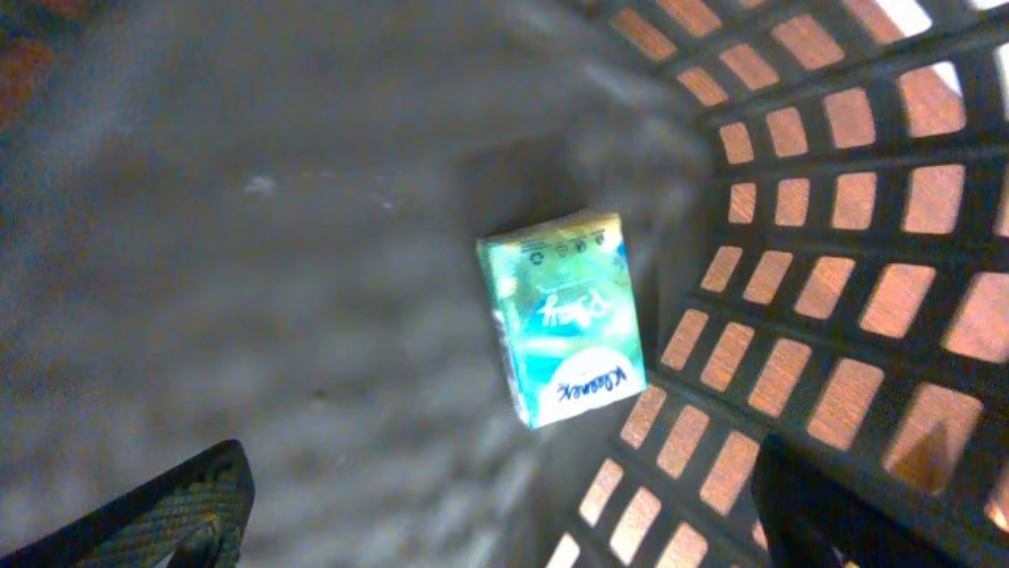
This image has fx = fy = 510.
Q: Length of the green packet at (555, 262)?
A. 7 centimetres
B. 2 centimetres
C. 4 centimetres
A: A.
Q: Test: the green packet at (555, 262) width greater than 11 centimetres?
A. No
B. Yes
A: A.
Q: Report the depth value at the green packet at (555, 262).
A. 6 centimetres
B. 9 centimetres
C. 13 centimetres
D. 19 centimetres
A: D.
